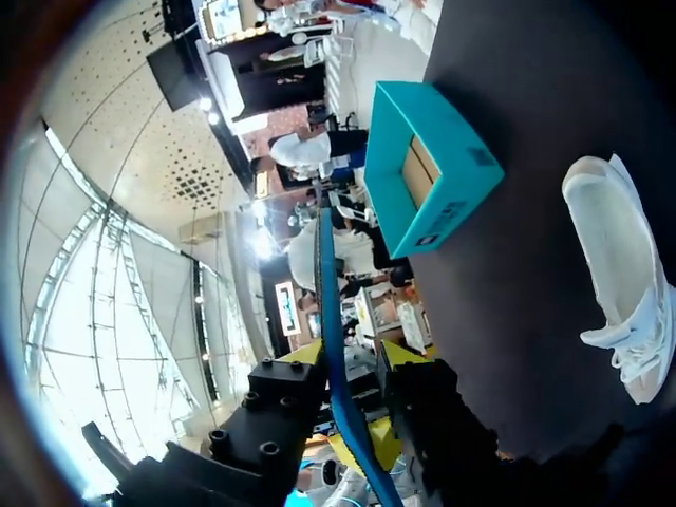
Find the depth of the surface at [174, 182]. Report lengths in centimetres. Format: JSON
Answer:
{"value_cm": 472}
Taking depth into account, what's the distance between the surface at [224, 293] and the surface at [273, 351] (centimetres)? Format: JSON
Answer:
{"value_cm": 268}
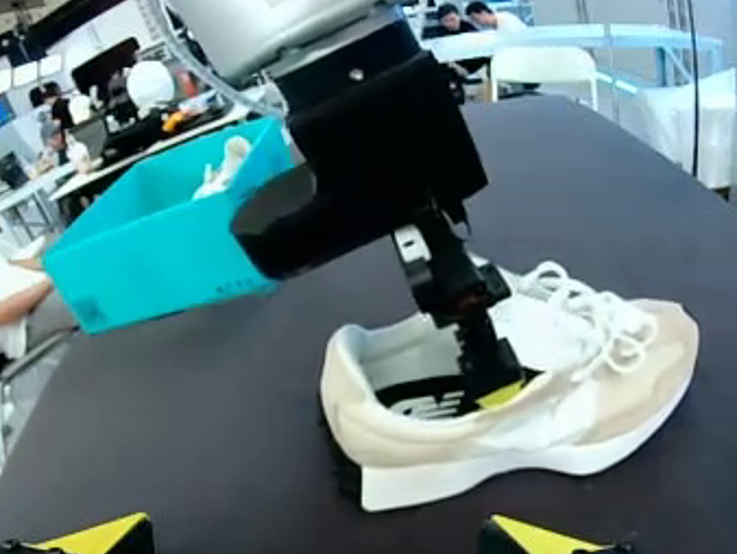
Find the depth of the surface at [653, 321]. Report lengths in centimetres. Format: JSON
Answer:
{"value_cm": 26}
Taking depth into account, what's the distance between the surface at [544, 62] and the surface at [94, 33] (centimetres)? Format: JSON
Answer:
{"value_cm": 734}
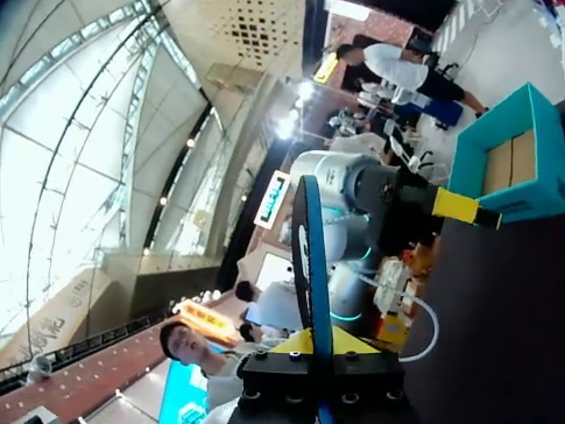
Find the depth of the surface at [494, 103]. Report lengths in centimetres. Format: JSON
Answer:
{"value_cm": 164}
Taking depth into account, what's the distance between the surface at [529, 178] and the surface at [494, 103] (centimetres)? Format: JSON
Answer:
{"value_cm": 224}
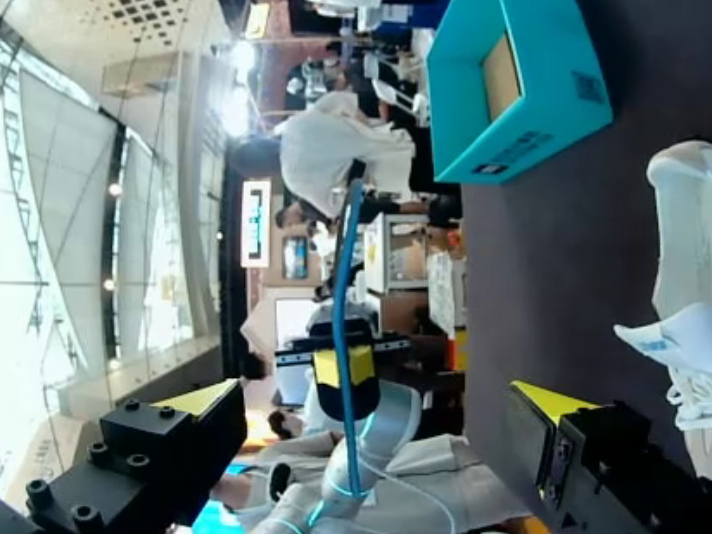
Find the depth of the surface at [215, 472]. Report lengths in centimetres. Format: JSON
Answer:
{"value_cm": 9}
Taking depth into account, what's the distance between the surface at [253, 244] and the surface at [327, 31] (centimetres)? Format: JSON
Answer:
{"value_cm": 460}
